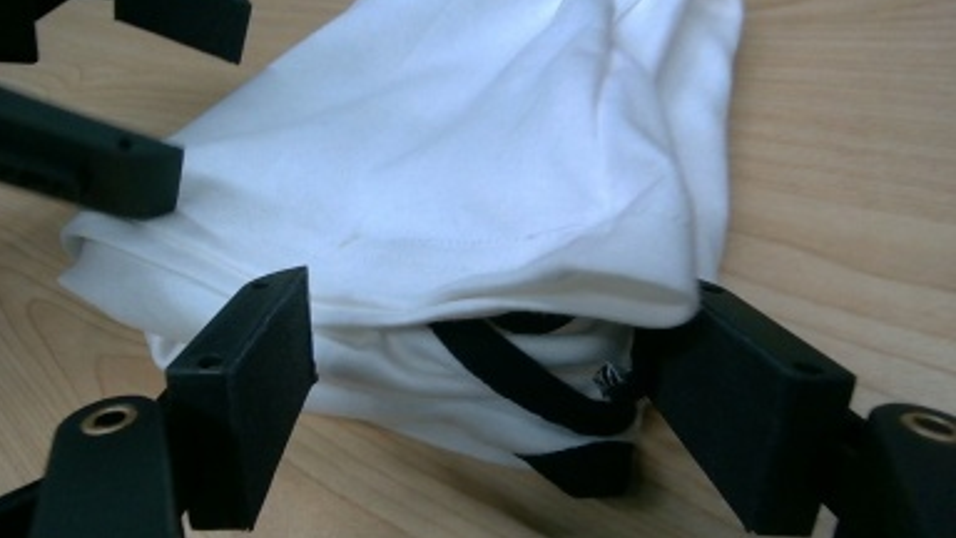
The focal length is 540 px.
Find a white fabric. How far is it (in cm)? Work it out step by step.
Location: (466, 158)
Endpoints: (80, 216), (725, 216)
Apparent size = 725 - 80 = 645 px
Actual size ≈ 15.0 cm
Distance = focal length * actual size / apparent size = 540 * 15.0 / 645 = 12.6 cm
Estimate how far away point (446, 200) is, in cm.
11.4
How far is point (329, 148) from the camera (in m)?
0.15
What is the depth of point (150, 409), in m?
0.06
